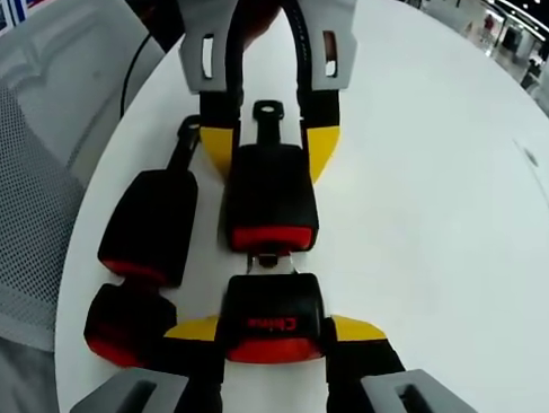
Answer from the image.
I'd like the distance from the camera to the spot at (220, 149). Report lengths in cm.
15.0 centimetres
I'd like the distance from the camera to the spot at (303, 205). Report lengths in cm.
13.6 centimetres
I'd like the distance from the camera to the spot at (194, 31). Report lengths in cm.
9.7 centimetres
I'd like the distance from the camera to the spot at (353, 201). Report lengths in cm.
17.2 centimetres
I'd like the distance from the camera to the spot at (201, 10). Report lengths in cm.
8.9 centimetres
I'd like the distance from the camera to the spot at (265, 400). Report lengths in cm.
10.5 centimetres
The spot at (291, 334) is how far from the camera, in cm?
10.0 centimetres
